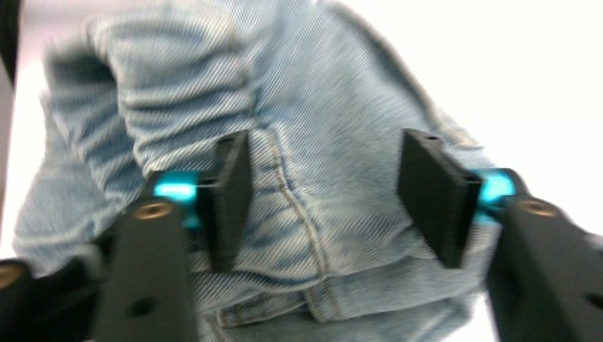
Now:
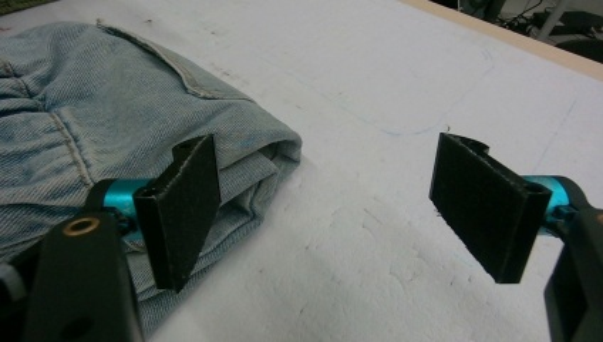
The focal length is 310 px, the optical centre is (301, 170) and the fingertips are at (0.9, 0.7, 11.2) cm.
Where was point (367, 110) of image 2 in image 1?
out of view
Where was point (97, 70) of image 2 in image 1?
[315, 68]
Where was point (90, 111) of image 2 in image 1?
[303, 130]
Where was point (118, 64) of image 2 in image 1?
[342, 66]
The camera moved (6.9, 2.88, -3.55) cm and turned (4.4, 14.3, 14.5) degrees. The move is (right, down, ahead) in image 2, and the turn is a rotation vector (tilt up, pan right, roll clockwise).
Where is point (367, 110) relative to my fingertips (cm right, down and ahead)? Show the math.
In image 1: out of view, so can't triangulate
Estimated depth ~ 24.6 cm
Right of the camera = (x - centre x) * depth / focal length = (367 - 301) * 24.6 / 310 = 5.2 cm
Down from the camera = (y - centre y) * depth / focal length = (110 - 170) * 24.6 / 310 = -4.8 cm
Offset = (right, down, depth) - fingertips = (5.2, -4.8, 24.6) - (0.9, 0.7, 11.2) = (4.3, -5.5, 13.4) cm
If I closed now, would that point be between the fingertips? no
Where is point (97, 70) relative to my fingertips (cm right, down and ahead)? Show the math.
In image 1: (315, 68)
Lens distortion: small
Without the rotation = (315, 68) rotated by (-4.4, -14.3, -14.5) degrees = (215, 101)
Disparity in x = 215 - 97 = 118 px
Pixels from centre = 215 - 301 = -86 px
Depth = (focal length * move right - pixels from centre * move ahead) / disparity = (310 * 6.9 - (-86) * (-3.55)) / 118 = (2139 - 305.3) / 118 = 1833.7 / 118 = 15.5 cm
Right of the camera = (x - centre x) * depth / focal length = (97 - 301) * 15.5 / 310 = -10.2 cm
Down from the camera = (y - centre y) * depth / focal length = (70 - 170) * 15.5 / 310 = -5.0 cm
Offset = (right, down, depth) - fingertips = (-10.2, -5.0, 15.5) - (0.9, 0.7, 11.2) = (-11.1, -5.7, 4.3) cm
If I closed now, would that point be between the fingertips? no
